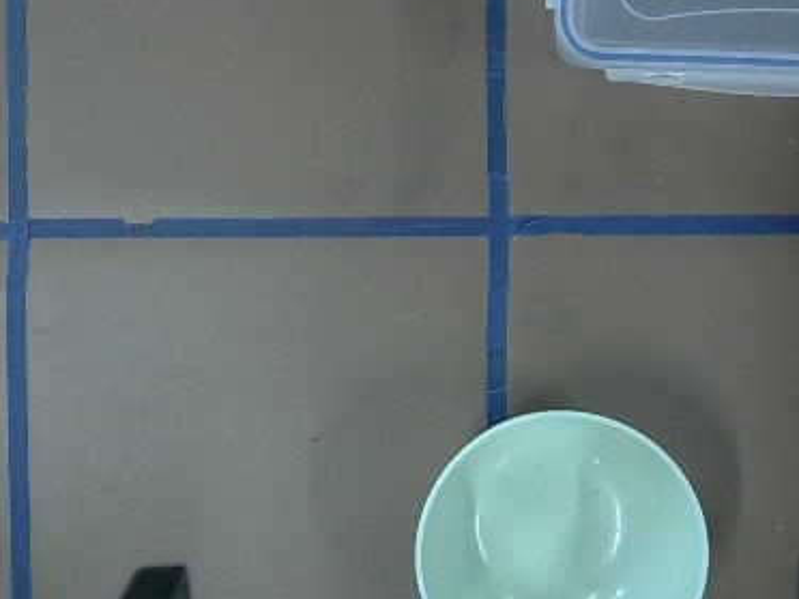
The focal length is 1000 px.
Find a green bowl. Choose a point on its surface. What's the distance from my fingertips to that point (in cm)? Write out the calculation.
Where the fingertips would meet: pixel (488, 582), depth ≈ 16.0 cm
Green bowl: pixel (561, 539), depth ≈ 50.3 cm
Ahead = object depth − fingertip depth = 50.3 − 16.0 = 34.3 cm
Right of the fingertips ≈ 6.2 cm
Down from the fingertips ≈ 10.2 cm
Straight-line distance = √(ahead² + right² + down²) = √(34.3² + 6.2² + 10.2²) = 36.3 cm
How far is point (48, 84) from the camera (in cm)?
50.4
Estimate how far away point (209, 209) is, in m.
0.505
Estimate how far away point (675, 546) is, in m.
0.471
